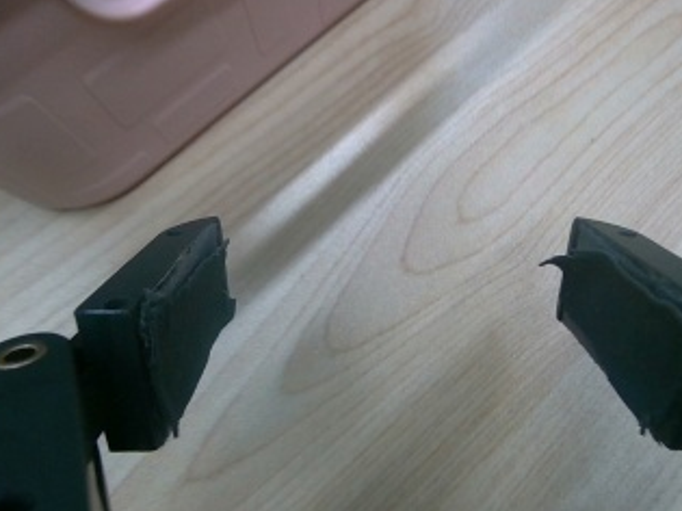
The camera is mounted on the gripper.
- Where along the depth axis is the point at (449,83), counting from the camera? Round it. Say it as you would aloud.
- Fifteen centimetres.
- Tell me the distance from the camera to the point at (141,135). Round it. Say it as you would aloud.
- Thirteen centimetres.
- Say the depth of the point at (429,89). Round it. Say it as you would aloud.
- Fifteen centimetres.
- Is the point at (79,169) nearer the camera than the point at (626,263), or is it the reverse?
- The point at (626,263).
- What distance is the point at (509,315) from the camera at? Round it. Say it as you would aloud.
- Twelve centimetres.
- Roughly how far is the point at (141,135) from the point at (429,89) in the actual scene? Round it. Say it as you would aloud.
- Nine centimetres.
